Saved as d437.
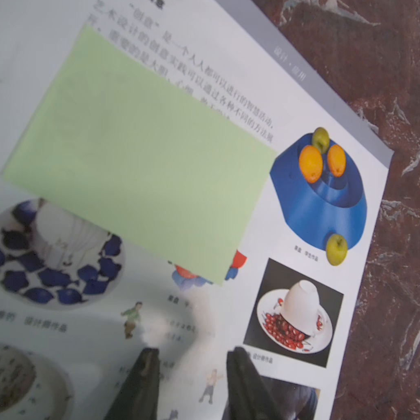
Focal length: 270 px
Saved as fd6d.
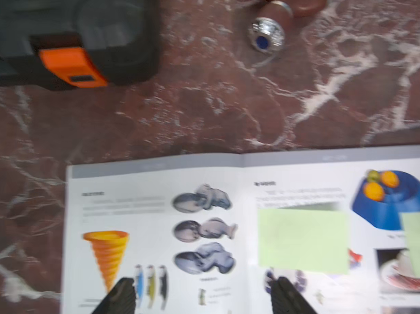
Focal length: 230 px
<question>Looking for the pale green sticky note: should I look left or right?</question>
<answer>right</answer>
